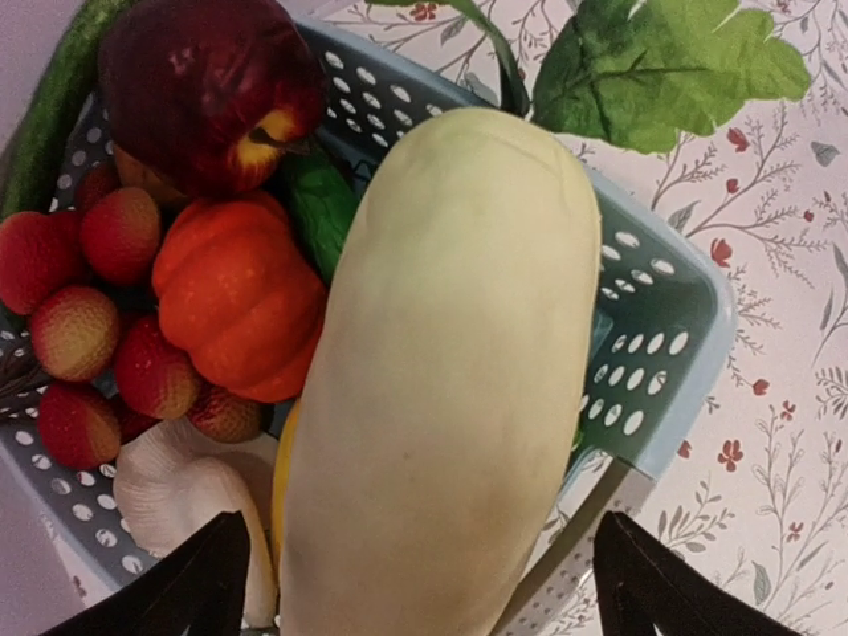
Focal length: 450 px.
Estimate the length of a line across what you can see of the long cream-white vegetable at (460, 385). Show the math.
Actual size ≈ 5.9 cm
Opposite edges: (314, 359), (578, 407)
Size in the image = √((578 - 314)² + (407 - 359)²) = 268 px
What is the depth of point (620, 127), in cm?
12.6
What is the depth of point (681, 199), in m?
0.20
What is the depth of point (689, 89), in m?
0.11
